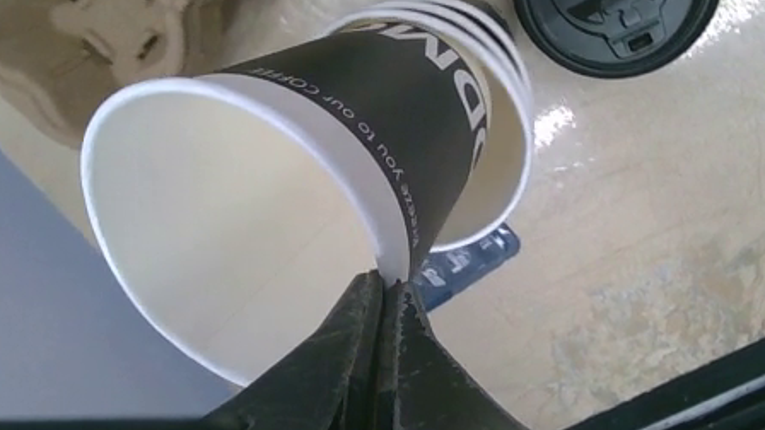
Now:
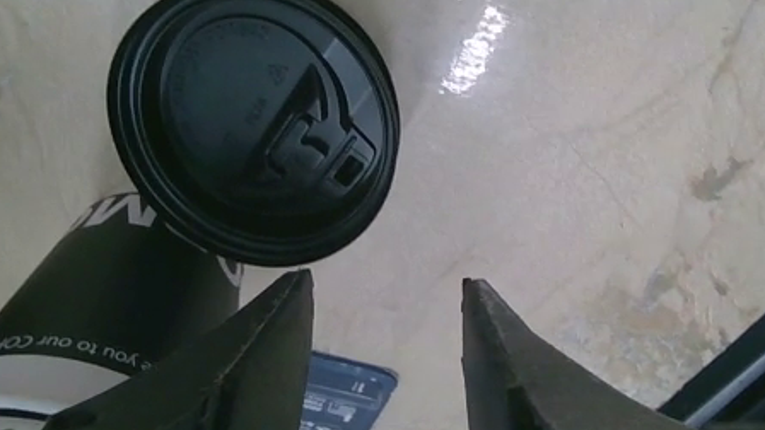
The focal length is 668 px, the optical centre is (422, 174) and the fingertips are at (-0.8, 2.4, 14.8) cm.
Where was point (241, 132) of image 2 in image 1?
out of view
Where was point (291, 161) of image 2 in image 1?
[615, 14]
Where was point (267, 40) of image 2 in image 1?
out of view
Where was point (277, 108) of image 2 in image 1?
out of view
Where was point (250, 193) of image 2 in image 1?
[576, 21]
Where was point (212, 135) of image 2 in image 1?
out of view
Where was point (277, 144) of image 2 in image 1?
out of view
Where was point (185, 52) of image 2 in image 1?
out of view
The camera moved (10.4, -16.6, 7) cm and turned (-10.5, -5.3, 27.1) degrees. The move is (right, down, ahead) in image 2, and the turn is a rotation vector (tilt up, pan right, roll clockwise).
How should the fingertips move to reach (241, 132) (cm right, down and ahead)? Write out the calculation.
Same point in image 1: out of view, so can't triangulate
Depth by eye ≈ 22.3 cm
Right of the camera = (x − centre x) × depth / focal length = (241 − 422) × 22.3 / 668 = -6.0 cm
Down from the camera = (y − centre y) × depth / focal length = (132 − 174) × 22.3 / 668 = -1.4 cm
Offset = (right, down, depth) − fingertips = (-6.0, -1.4, 22.3) − (-0.8, 2.4, 14.8) = (-5.2, -3.8, 7.5) cm
Would the fingertips close on that exact spot? no
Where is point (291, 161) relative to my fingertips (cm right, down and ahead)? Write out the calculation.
Same point in image 1: (615, 14)
Lens distortion: small
With the camera's turn undone = (615, 14) rotated by (10.5, 5.3, -27.1) degrees = (564, -221)
Parallax in y = -221 − 161 = -382 px
Pixels from centre = -221 − 174 = -395 px
Depth = (focal length × move down − pixels from centre × move ahead) / parallax = (668 × (-16.6) − (-395) × 7) / (-382) = (-11088.8 − (-2765)) / (-382) = -8323.8 / (-382) = 21.8 cm
Right of the camera = (x − centre x) × depth / focal length = (291 − 422) × 21.8 / 668 = -4.3 cm
Down from the camera = (y − centre y) × depth / focal length = (161 − 174) × 21.8 / 668 = -0.4 cm
Offset = (right, down, depth) − fingertips = (-4.3, -0.4, 21.8) − (-0.8, 2.4, 14.8) = (-3.5, -2.8, 7.0) cm
Would the fingertips close on that exact spot? no
